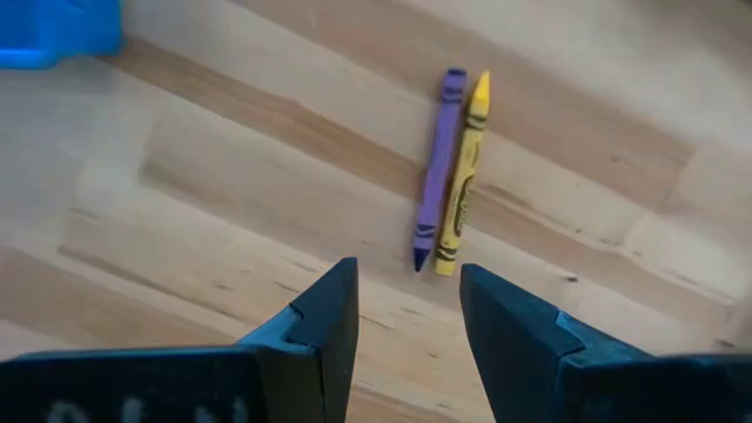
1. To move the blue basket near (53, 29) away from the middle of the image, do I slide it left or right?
Left
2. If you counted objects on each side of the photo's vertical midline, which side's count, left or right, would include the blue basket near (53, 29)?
Left
